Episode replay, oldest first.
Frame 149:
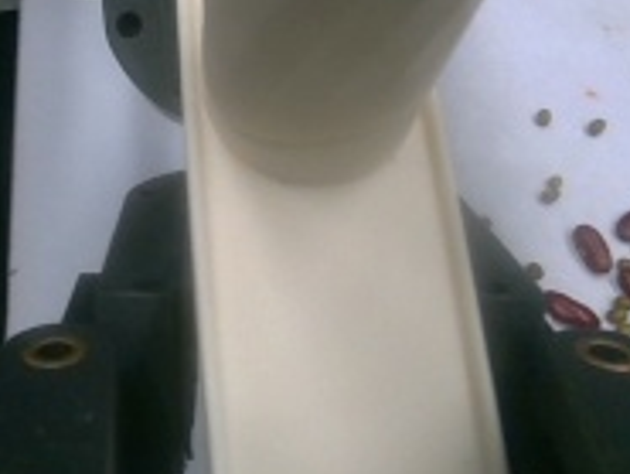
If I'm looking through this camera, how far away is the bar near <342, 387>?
Maybe 3.0 inches.

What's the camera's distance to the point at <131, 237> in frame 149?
I'd say 3.6 inches.

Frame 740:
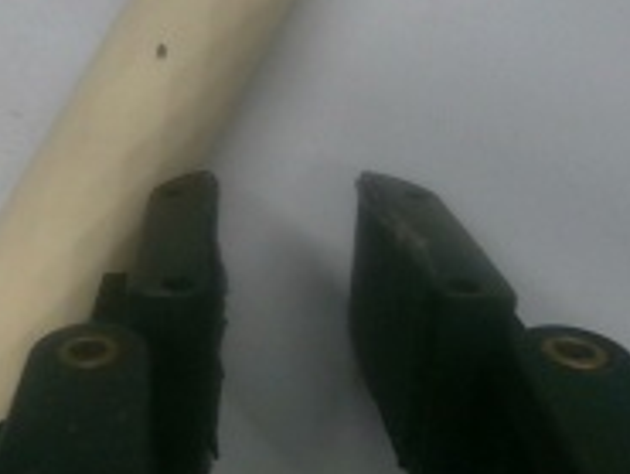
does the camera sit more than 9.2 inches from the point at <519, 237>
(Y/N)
N.

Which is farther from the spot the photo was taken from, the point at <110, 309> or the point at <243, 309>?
The point at <243, 309> is the more distant one.

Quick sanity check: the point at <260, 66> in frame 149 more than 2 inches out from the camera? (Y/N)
Y.

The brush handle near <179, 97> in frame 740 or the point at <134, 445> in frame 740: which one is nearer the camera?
That would be the point at <134, 445> in frame 740.

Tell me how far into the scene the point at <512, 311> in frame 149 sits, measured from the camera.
I'd say 3.3 inches.

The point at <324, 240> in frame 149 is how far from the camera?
Around 3.3 inches.

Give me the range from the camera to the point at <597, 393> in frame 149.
Maybe 2.8 inches.

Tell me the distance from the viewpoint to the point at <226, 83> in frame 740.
4.5 inches from the camera.

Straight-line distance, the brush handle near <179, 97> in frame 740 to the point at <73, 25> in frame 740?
1.2 inches

